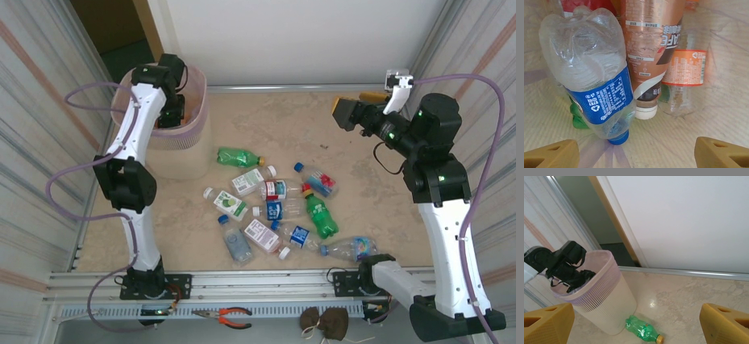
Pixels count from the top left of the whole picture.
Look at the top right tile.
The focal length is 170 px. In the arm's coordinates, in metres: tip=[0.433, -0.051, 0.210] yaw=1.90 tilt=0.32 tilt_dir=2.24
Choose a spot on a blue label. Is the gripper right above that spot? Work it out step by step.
Blue label: pixel (603, 102)
Going straight down, the gripper lands at: (615, 103)
Gap right in the image ≈ -0.010 m
Gap up in the image ≈ 0.005 m
Image right, in the arm's axes = (cos(yaw), sin(yaw)) = (cos(1.90), sin(1.90)) = (-0.323, 0.946)
Image up, in the arm's axes = (-sin(yaw), cos(yaw)) = (-0.946, -0.323)
Move = gap right × image right + gap up × image up = -0.010 × (-0.323, 0.946) + 0.005 × (-0.946, -0.323) = (-0.001, -0.011) m
Goal = tip + move = (0.433, -0.051) + (-0.001, -0.011) = (0.432, -0.062) m
Length of the move = √((-0.001)² + (-0.011)²) = 0.011 m
Lined up (within 0.02 m)? 0.011 < 0.02, so yes
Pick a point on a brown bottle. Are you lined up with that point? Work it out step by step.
Brown bottle: pixel (646, 47)
Going straight down, the gripper lands at: (615, 103)
Gap right in the image ≈ 0.032 m
Gap up in the image ≈ 0.044 m
Image right, in the arm's axes = (cos(yaw), sin(yaw)) = (cos(1.90), sin(1.90)) = (-0.323, 0.946)
Image up, in the arm's axes = (-sin(yaw), cos(yaw)) = (-0.946, -0.323)
Move = gap right × image right + gap up × image up = 0.032 × (-0.323, 0.946) + 0.044 × (-0.946, -0.323) = (-0.052, 0.016) m
Goal = tip + move = (0.433, -0.051) + (-0.052, 0.016) = (0.381, -0.035) m
Length of the move = √((-0.052)² + 0.016²) = 0.054 m
Lined up (within 0.02 m)? 0.054 ≥ 0.02, so no
